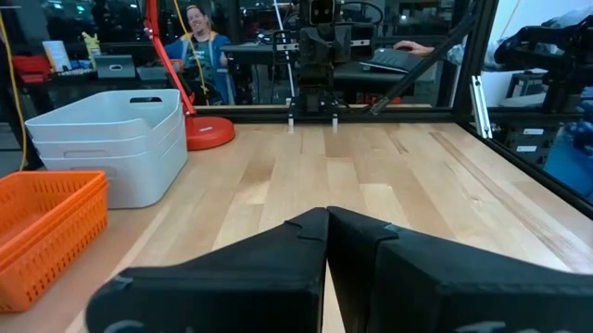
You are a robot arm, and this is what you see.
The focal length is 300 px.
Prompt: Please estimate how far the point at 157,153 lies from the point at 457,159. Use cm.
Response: 51.7 cm.

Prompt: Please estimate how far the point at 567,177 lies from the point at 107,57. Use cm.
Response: 230.3 cm.

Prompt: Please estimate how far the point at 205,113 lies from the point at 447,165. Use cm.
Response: 62.7 cm.

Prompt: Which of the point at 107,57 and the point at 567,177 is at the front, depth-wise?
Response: The point at 567,177.

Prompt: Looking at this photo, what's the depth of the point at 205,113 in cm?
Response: 83.9 cm.

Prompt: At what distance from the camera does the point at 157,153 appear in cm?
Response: 42.9 cm.

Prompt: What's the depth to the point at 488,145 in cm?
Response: 63.9 cm.

